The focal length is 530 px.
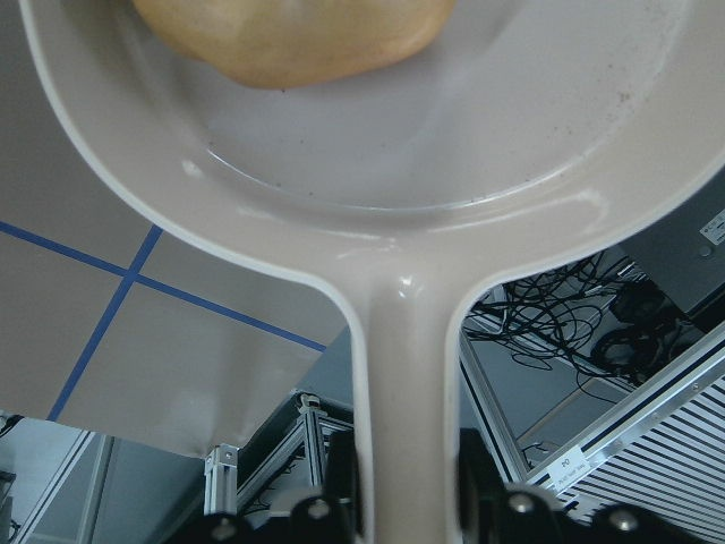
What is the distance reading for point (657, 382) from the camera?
770 mm

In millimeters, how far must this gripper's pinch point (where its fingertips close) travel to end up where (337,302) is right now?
53

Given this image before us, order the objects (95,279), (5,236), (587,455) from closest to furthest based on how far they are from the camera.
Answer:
(5,236), (95,279), (587,455)

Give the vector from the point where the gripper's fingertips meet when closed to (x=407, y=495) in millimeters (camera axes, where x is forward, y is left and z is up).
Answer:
(-15, 0, -4)

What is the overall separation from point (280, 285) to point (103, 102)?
0.400 meters

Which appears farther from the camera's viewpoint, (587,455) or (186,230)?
(587,455)

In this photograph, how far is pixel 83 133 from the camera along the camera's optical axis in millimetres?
155

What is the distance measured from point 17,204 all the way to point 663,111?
19.59 inches

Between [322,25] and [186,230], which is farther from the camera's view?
[322,25]

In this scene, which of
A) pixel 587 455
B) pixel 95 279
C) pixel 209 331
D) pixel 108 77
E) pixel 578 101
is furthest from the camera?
pixel 587 455

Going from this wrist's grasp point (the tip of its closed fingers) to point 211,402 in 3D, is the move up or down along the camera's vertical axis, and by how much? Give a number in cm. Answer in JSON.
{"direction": "down", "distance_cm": 10.8}

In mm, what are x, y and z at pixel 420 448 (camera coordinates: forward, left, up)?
(149, -16, -50)

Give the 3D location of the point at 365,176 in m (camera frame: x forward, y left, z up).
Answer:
(0.220, 0.000, 0.040)

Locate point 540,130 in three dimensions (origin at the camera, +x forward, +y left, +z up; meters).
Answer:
(0.208, -0.070, 0.056)

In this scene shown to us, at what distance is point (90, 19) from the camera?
177 mm

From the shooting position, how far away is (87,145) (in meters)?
0.153

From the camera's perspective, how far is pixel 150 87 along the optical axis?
0.208 metres

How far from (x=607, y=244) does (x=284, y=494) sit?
0.381 feet

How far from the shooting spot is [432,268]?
0.175 meters

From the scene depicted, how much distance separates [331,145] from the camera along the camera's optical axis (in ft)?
0.723

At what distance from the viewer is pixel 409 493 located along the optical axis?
0.145 metres

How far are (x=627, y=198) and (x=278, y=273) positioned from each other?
0.115m

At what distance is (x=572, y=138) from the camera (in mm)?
206

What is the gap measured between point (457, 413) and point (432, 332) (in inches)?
0.96

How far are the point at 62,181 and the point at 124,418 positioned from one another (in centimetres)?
32.8

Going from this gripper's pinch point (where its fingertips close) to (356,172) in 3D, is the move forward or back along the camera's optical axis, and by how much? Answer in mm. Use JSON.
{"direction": "forward", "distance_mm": 60}

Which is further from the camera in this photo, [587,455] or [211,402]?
[587,455]
